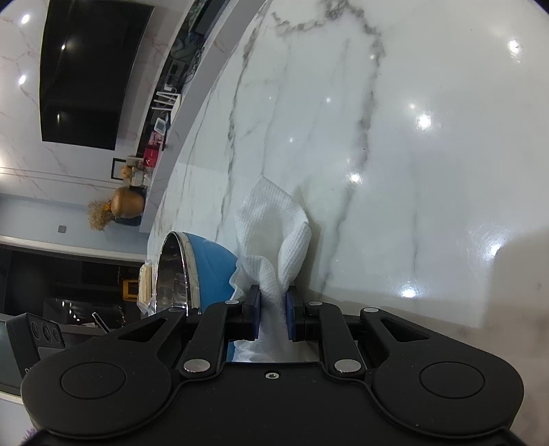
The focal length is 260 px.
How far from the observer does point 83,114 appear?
1.281 meters

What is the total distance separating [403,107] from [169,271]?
0.689 feet

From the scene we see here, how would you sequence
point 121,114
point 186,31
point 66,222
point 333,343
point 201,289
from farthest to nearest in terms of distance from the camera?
1. point 66,222
2. point 121,114
3. point 186,31
4. point 201,289
5. point 333,343

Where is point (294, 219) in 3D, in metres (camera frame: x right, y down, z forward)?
(0.011, -0.007, 0.142)

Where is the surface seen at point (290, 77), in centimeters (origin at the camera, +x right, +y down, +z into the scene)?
(1.5, -13.9, 20.2)

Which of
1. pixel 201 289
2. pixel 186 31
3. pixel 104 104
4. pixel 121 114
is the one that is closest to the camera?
pixel 201 289

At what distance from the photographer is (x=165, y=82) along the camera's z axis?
1.361 metres

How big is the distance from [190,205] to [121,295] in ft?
9.477

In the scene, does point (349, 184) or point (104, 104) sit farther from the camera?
point (104, 104)

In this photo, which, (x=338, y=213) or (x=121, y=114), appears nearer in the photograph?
(x=338, y=213)

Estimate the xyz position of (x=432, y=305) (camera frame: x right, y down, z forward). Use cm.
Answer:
(6.8, 3.2, 9.1)

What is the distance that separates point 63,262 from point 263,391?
316.1 cm

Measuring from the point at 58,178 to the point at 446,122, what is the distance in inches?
107.16

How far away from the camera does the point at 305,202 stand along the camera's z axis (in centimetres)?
16.9

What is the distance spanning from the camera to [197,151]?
0.419 m

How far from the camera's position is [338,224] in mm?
143

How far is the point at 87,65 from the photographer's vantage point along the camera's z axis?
0.985 meters

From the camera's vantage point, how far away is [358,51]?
13.7cm

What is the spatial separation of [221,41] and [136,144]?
1.159 metres

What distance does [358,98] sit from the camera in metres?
0.136

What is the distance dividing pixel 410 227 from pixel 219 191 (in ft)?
0.791

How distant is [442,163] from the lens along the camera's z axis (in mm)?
93

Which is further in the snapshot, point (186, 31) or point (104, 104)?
point (104, 104)
